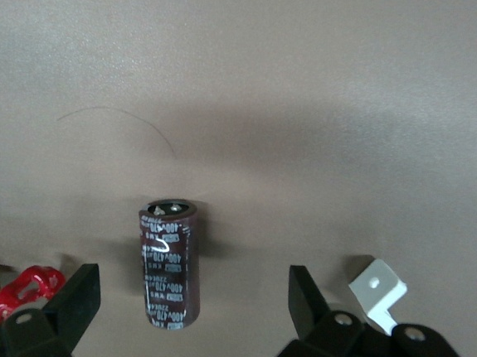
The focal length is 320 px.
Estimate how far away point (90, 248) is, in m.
0.18
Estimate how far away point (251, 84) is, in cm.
16.7
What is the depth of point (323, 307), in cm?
11.5
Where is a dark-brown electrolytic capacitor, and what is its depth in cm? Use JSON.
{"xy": [168, 265], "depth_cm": 15.9}
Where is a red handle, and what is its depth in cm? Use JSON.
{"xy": [7, 301], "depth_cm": 14.6}
